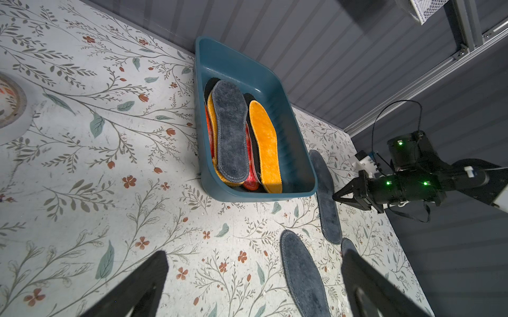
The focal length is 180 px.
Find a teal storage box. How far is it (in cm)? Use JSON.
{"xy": [219, 62], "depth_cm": 43.7}
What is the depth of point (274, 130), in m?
0.442
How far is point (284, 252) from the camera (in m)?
0.322
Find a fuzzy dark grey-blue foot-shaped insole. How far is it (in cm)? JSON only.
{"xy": [330, 223], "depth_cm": 44.3}
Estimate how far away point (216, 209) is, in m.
0.293
